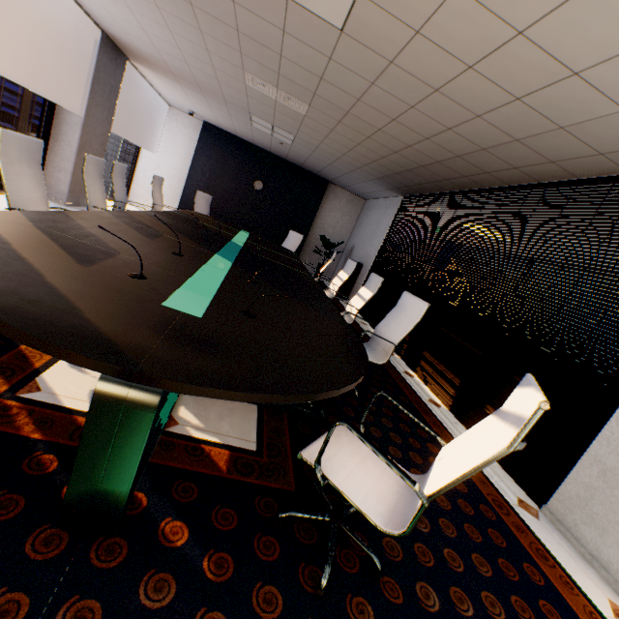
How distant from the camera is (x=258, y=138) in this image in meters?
8.13

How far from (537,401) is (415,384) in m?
3.58

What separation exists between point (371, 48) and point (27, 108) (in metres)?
77.4

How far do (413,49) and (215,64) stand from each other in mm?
3341

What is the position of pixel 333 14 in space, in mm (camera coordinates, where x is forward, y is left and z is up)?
(2504, -192, 2383)

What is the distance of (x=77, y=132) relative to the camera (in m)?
5.48

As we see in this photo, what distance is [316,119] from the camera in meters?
4.96

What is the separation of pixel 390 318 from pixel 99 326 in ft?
9.30

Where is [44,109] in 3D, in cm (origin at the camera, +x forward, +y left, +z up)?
(521, 447, 337)

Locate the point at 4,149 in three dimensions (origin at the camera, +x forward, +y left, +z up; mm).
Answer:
(2162, 2132, 1118)

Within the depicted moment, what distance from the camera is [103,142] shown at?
6273 millimetres

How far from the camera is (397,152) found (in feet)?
15.9

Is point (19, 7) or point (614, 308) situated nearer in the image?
point (614, 308)

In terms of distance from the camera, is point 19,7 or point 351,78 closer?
point 351,78

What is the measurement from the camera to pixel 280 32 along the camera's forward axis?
10.0 feet

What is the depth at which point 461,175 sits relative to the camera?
4.68 metres

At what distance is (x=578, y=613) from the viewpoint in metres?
1.78

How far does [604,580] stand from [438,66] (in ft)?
13.2

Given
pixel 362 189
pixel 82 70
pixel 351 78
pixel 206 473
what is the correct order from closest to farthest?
1. pixel 206 473
2. pixel 351 78
3. pixel 82 70
4. pixel 362 189

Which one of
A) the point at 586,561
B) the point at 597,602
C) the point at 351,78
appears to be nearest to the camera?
the point at 597,602

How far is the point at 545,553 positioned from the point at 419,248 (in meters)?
4.89

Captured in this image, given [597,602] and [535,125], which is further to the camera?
[535,125]

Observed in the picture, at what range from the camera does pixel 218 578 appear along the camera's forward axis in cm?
122
